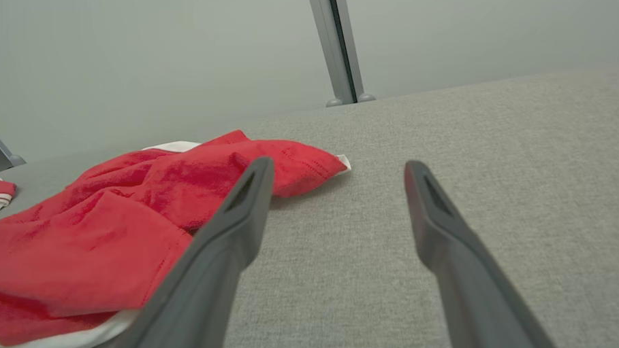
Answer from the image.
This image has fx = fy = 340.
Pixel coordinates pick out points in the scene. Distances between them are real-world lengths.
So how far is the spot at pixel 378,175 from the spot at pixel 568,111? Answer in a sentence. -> The actual distance between the spot at pixel 378,175 and the spot at pixel 568,111 is close to 0.184 metres.
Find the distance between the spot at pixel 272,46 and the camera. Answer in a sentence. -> The estimated depth of the spot at pixel 272,46 from the camera is 0.666 metres.
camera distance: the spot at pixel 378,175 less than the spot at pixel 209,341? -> No
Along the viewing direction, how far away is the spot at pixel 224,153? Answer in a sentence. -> From where the picture was taken, the spot at pixel 224,153 is about 0.253 metres away.
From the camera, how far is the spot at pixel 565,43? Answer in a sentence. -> The spot at pixel 565,43 has a depth from the camera of 0.545 metres.
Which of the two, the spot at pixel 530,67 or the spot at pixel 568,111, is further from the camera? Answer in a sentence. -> When the spot at pixel 530,67 and the spot at pixel 568,111 are compared by camera distance, the farther is the spot at pixel 530,67.
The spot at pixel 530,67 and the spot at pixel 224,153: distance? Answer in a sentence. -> Measured point to point, the spot at pixel 530,67 and the spot at pixel 224,153 are 0.618 metres apart.
